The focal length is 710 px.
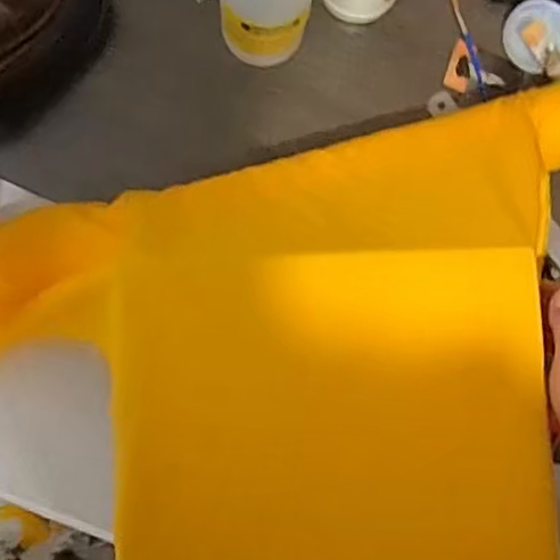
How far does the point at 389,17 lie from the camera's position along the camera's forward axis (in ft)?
2.322

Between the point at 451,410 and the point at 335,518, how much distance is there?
116 mm

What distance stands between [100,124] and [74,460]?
0.311m

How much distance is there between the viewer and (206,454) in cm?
51.3

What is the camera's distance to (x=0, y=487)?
651mm

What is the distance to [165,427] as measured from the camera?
1.662 feet

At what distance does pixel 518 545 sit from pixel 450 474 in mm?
69

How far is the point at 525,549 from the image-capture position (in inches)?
20.05

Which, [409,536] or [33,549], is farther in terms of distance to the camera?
[33,549]

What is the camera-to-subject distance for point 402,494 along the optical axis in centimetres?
52.5

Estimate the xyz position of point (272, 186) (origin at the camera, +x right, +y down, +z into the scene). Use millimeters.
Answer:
(-5, -78, 595)

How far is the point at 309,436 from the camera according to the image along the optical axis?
526 mm

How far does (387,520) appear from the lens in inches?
20.73

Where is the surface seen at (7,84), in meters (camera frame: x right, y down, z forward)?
(-0.233, -0.168, 0.627)

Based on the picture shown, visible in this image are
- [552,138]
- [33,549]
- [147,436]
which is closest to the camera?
[147,436]

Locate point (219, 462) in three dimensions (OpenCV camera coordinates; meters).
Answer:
(-0.042, 0.129, 0.515)

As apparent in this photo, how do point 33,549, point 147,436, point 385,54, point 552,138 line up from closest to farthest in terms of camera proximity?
point 147,436
point 552,138
point 385,54
point 33,549

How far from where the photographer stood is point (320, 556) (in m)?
0.526

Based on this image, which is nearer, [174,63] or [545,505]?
[545,505]

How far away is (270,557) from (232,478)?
6.4 cm

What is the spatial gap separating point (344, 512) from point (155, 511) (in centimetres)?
13.6

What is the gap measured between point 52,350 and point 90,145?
19.3cm
